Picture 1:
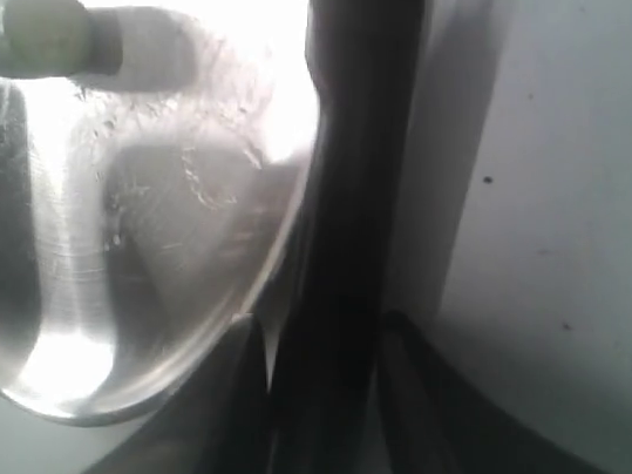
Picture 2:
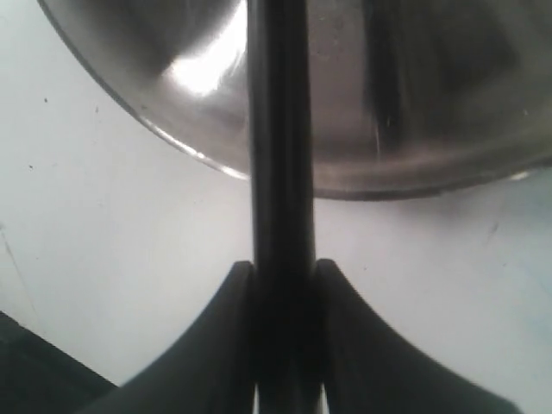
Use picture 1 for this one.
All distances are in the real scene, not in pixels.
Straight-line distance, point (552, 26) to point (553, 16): 0.2 cm.
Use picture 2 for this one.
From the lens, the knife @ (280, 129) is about 9.8 cm away.
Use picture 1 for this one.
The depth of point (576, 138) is 10.4 cm.
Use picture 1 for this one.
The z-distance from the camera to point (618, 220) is 10.2 cm.
